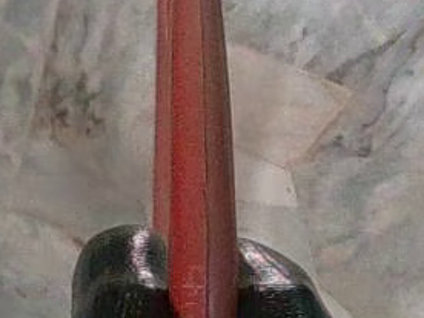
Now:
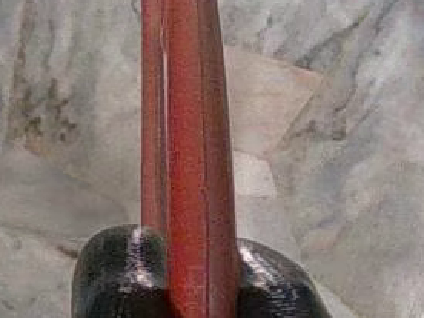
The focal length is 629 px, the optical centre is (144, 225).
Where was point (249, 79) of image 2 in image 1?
[279, 88]
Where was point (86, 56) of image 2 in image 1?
[118, 52]
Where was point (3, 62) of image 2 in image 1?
[35, 51]
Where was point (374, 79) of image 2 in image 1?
[404, 99]
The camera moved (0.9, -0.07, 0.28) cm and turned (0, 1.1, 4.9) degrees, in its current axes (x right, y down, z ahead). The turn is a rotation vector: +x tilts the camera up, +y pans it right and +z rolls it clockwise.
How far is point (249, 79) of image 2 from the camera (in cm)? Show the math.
In image 1: (279, 88)
Lens distortion: small
Without the rotation = (279, 88) rotated by (0, -1.1, -4.9) degrees = (254, 78)
Shift in x = 254 - 249 = 5 px, too small to triangulate
Estimated depth ~ 107.9 cm
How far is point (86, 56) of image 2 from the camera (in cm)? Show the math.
In image 1: (118, 52)
Lens distortion: small
Without the rotation = (118, 52) rotated by (0, -1.1, -4.9) degrees = (91, 55)
Shift in x = 91 - 86 = 5 px, too small to triangulate
Estimated depth ~ 120.1 cm
